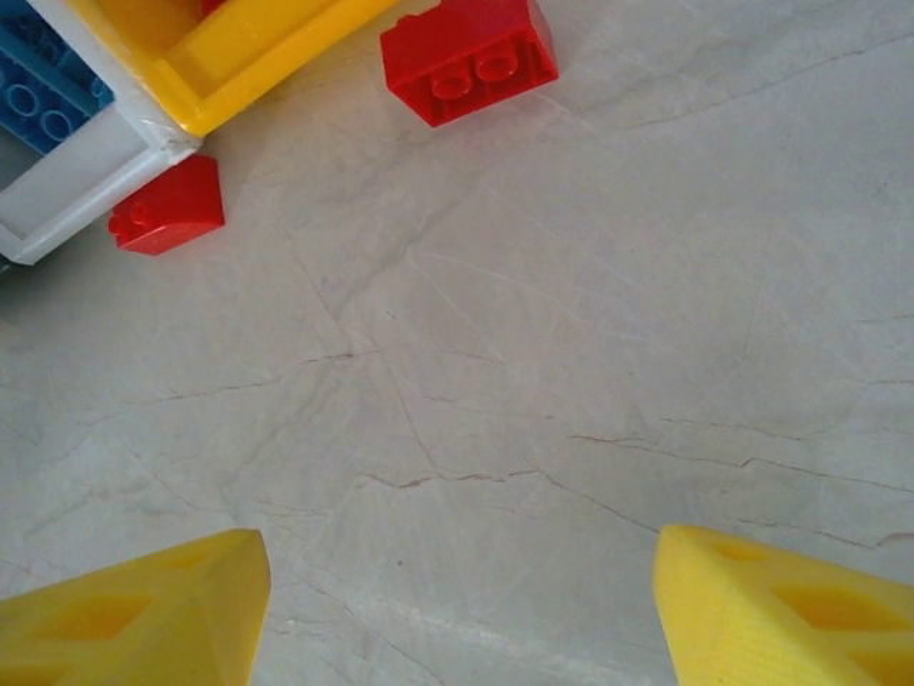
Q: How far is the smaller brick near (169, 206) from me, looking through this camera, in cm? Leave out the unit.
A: 23.6
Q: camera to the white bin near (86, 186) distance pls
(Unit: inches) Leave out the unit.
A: 9.1
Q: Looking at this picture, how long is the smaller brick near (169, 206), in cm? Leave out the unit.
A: 5.2
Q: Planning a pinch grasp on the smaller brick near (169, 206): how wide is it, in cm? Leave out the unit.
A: 2.9
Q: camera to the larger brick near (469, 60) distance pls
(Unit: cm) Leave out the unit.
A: 17.6
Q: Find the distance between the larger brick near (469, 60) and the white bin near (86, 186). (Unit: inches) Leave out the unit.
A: 6.7
